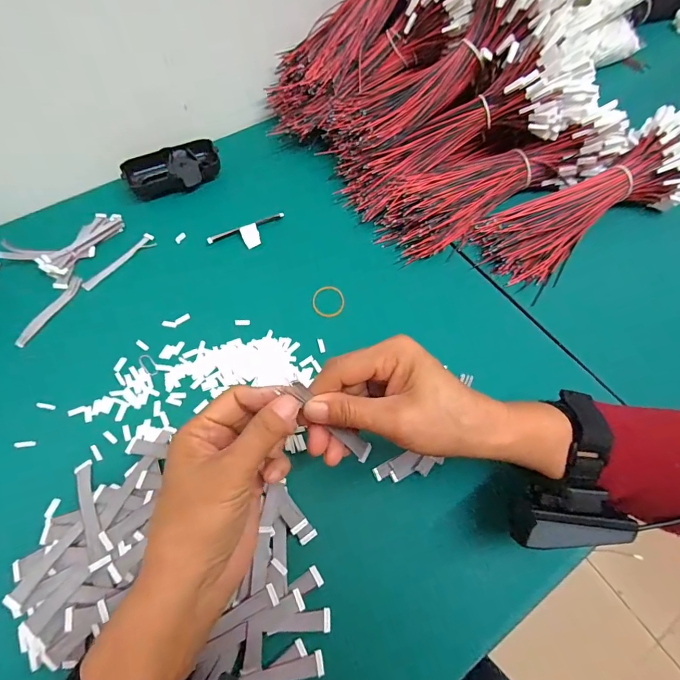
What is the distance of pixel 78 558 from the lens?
10.66 inches

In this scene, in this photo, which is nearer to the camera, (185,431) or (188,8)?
(185,431)

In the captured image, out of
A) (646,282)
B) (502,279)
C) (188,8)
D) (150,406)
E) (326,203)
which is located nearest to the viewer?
(150,406)

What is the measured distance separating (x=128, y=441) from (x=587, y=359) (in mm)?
1004

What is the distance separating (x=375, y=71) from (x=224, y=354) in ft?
1.270

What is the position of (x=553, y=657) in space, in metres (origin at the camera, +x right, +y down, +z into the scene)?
(0.536, 0.797, 0.976)

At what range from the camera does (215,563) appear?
196mm

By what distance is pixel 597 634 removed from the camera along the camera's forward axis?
0.944 meters

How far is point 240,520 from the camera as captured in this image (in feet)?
0.663

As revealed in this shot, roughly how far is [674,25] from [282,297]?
0.872 metres

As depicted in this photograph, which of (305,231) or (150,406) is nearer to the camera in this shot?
(150,406)

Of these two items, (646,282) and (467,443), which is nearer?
(467,443)

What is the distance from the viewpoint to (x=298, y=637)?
262 millimetres

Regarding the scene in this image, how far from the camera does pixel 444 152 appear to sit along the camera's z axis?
42.8 cm

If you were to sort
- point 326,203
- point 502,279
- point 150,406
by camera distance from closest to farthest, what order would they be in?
point 150,406 < point 502,279 < point 326,203

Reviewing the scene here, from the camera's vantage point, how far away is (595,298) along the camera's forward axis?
88.5 cm

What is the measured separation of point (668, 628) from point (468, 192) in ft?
3.567

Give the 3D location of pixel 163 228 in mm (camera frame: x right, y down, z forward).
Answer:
(-200, -126, 440)

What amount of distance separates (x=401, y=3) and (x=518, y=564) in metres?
0.589

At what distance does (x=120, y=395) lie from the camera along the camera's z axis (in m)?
0.347

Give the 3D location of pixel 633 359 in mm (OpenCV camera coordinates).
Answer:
(657, 43, 871)

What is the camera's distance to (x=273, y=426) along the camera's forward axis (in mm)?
222

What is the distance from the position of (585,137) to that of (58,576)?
2.018ft
